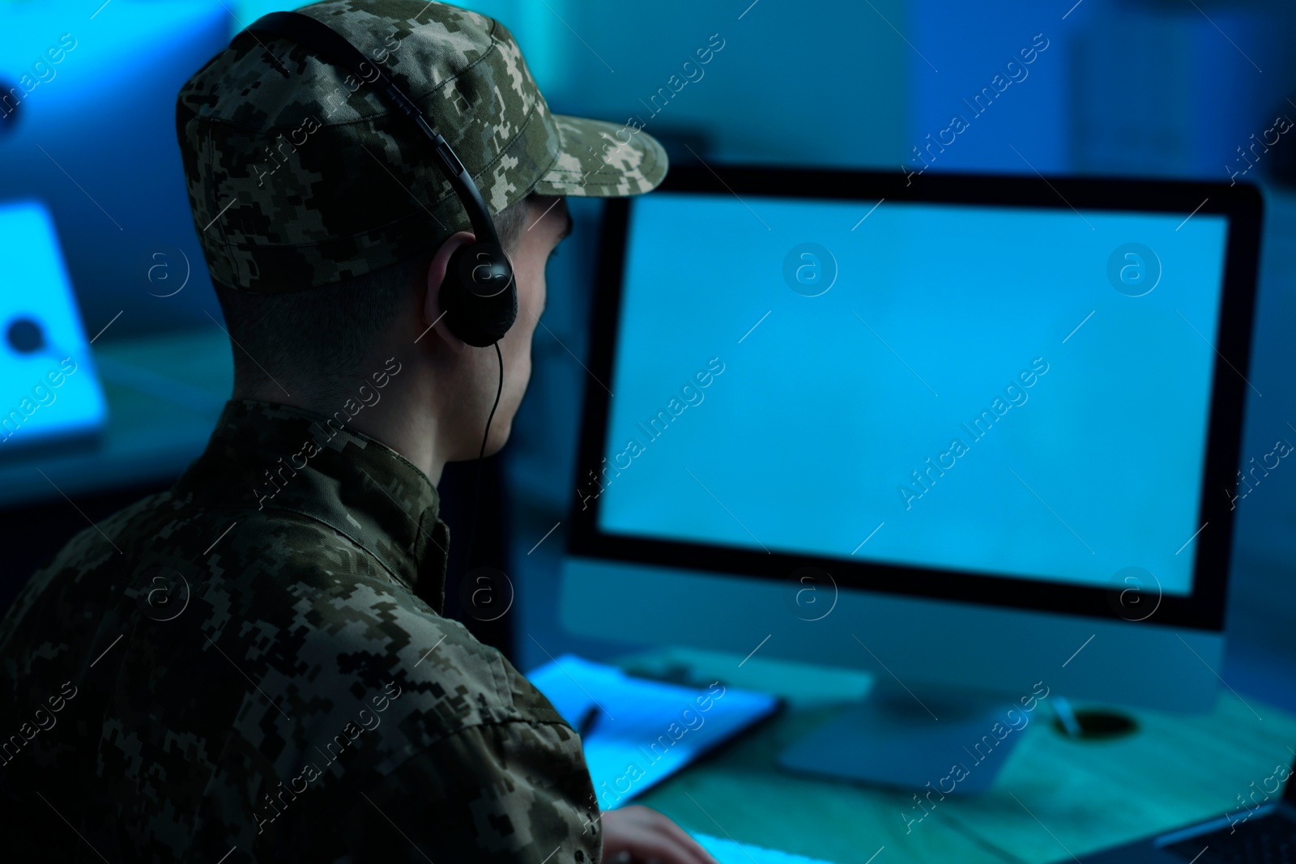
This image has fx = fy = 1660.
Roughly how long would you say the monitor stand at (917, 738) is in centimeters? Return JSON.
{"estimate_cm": 22.2}
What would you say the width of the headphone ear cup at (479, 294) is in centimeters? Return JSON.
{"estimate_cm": 4.9}
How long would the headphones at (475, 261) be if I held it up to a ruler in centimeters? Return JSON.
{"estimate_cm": 36.0}
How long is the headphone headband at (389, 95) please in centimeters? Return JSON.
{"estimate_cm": 19.6}
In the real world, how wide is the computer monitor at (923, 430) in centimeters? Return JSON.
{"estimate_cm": 53.7}
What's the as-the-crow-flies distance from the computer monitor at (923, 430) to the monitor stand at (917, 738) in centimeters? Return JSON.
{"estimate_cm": 26.0}
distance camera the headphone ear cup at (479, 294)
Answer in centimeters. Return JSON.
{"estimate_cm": 105.1}
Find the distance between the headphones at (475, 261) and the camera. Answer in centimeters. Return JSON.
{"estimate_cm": 104.9}
